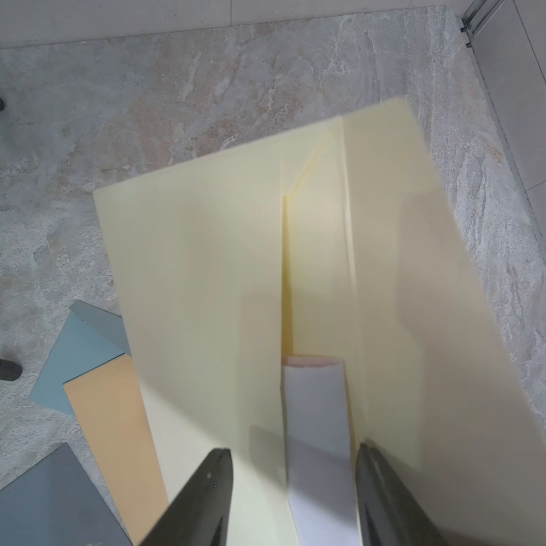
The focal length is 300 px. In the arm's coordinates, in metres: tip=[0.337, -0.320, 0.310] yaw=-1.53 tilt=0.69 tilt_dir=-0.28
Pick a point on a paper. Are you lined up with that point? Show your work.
Paper: pixel (49, 508)
Where the gripper would land, going straight down: (287, 448)
Gap right in the image ~ -0.185 m
Gap up in the image ~ -0.122 m
Image right, in the arm's axes = (cos(yaw), sin(yaw)) = (cos(-1.53), sin(-1.53)) = (0.041, -0.999)
Image up, in the arm's axes = (-sin(yaw), cos(yaw)) = (0.999, 0.041)
Move = gap right * image right + gap up * image up = -0.185 * (0.041, -0.999) + (-0.122) * (0.999, 0.041) = (-0.129, 0.180) m
Goal = tip + move = (0.337, -0.320) + (-0.129, 0.180) = (0.208, -0.140) m
Length of the move = sqrt((-0.129)**2 + 0.180**2) = 0.221 m
Lined up (within 0.02 m)? 0.221 >= 0.02, so no
